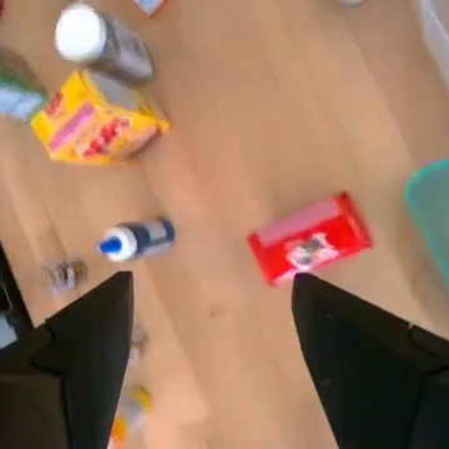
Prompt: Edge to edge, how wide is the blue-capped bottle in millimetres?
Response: 31 millimetres

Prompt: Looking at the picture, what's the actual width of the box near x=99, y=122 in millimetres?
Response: 89 millimetres

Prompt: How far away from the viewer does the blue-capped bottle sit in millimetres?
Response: 368 millimetres

